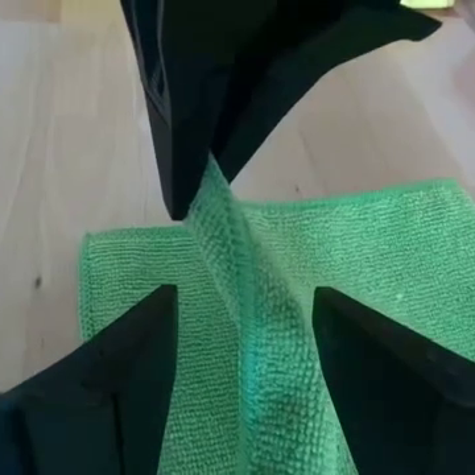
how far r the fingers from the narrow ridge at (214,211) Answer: Approximately 31 mm.
